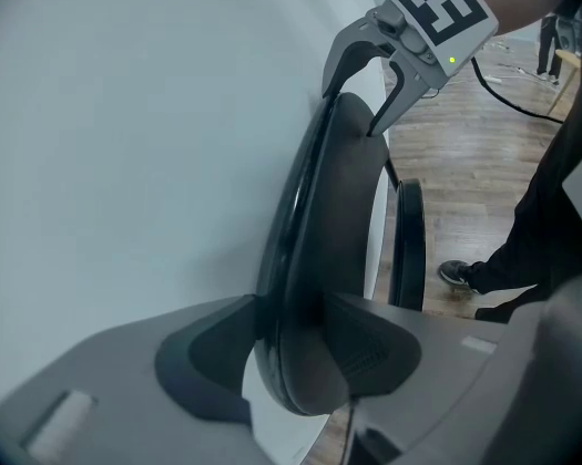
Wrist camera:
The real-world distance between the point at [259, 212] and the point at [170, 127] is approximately 9.8 cm.
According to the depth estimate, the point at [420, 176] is 93.5 cm from the camera.
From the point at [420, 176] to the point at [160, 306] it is 135.2 cm.
